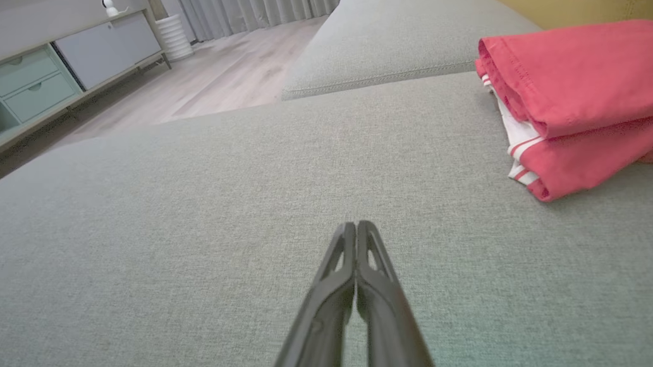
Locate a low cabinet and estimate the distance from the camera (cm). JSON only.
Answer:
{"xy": [42, 81], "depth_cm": 189.0}

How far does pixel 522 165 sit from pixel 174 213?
26.9 cm

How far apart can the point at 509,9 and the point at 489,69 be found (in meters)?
0.58

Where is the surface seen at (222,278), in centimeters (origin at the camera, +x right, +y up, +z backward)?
(-6.7, -6.2, -20.3)

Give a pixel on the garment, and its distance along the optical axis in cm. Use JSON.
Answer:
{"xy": [611, 98], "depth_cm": 17.1}

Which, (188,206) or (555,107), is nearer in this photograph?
(555,107)

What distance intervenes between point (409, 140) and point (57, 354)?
294 millimetres

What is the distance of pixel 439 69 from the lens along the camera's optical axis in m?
0.55

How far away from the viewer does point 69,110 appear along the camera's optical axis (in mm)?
2205

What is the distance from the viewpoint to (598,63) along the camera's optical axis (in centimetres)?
19.9

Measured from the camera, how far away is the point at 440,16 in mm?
698

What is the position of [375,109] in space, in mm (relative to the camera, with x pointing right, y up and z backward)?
(53, 80, -339)

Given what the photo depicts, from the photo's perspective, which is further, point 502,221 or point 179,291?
point 179,291

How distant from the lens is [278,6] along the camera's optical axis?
138.68 inches

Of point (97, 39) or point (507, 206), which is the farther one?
point (97, 39)

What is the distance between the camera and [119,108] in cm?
223.3

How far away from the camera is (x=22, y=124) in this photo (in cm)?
177.8

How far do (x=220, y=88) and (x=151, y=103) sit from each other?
48.6cm

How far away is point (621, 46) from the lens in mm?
201
